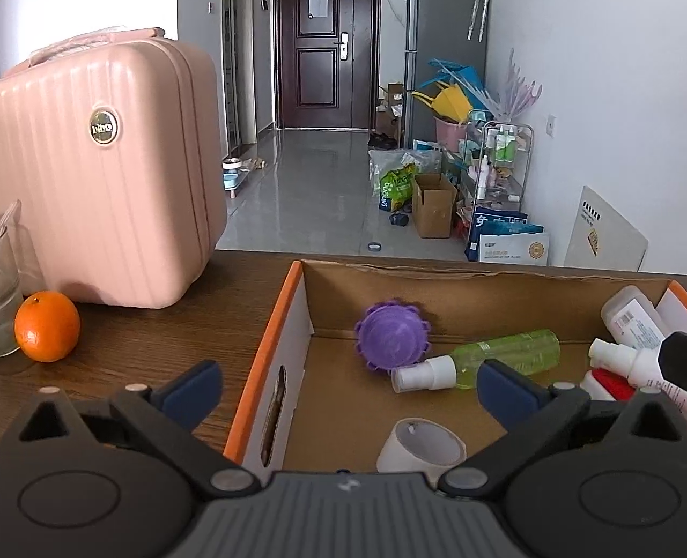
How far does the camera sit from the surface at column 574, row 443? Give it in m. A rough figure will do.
Close to 0.08 m.
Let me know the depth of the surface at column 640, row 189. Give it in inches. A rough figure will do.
Depth: 35 in.
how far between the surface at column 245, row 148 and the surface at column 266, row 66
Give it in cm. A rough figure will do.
Best guess: 105 cm.
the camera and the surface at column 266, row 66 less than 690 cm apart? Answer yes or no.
yes
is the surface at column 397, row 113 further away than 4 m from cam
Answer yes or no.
no
